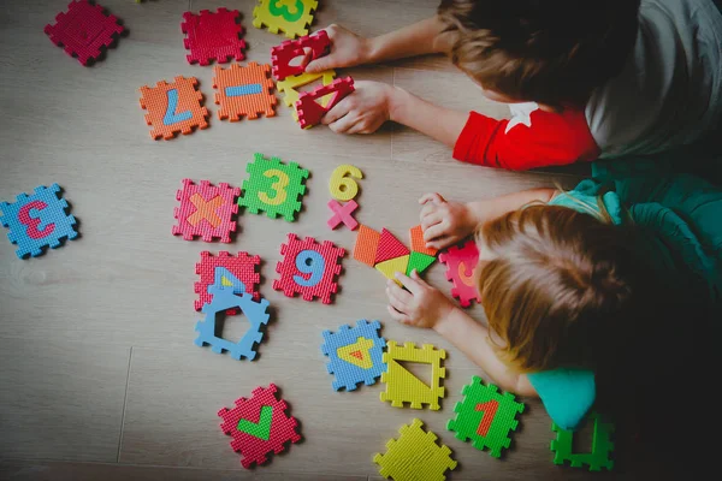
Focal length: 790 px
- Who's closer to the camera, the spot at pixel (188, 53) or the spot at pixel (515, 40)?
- the spot at pixel (515, 40)
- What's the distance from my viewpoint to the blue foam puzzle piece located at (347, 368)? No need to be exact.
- 1034 mm
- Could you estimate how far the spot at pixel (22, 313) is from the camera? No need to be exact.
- 1026 mm
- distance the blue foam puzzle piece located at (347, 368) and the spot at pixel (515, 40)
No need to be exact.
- 465 mm
